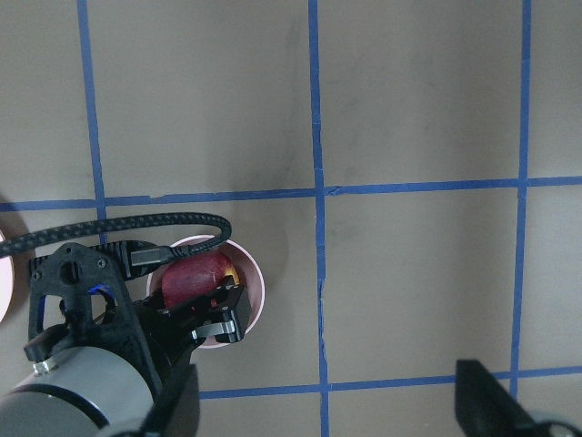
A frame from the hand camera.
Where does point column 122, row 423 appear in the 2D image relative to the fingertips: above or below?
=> In the 2D image, point column 122, row 423 is below the fingertips.
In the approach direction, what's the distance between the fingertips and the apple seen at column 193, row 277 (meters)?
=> 0.241 meters or so.
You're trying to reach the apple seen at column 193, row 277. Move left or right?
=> My answer: left.
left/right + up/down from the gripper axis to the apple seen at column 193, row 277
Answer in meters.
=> It's 0.109 meters to the left and 0.022 meters down.
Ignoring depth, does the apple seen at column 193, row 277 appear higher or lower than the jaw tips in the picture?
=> In the picture, the apple seen at column 193, row 277 appears higher than the jaw tips.
